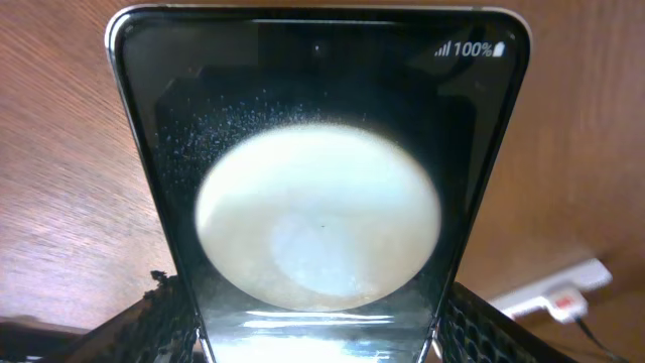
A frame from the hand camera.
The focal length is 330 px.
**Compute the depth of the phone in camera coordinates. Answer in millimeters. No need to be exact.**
63 mm.

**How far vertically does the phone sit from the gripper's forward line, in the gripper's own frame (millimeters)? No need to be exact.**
Up by 56 mm.

